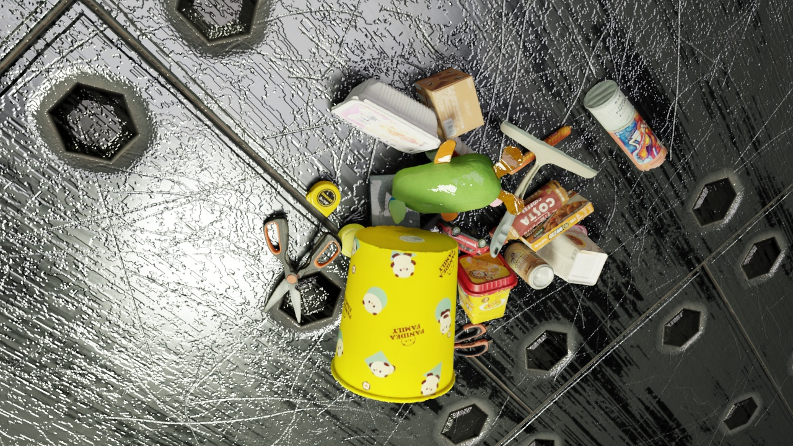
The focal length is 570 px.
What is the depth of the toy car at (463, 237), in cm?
116.0
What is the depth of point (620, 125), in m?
1.126
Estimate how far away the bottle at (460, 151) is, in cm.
109.7
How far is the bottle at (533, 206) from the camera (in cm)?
118.2
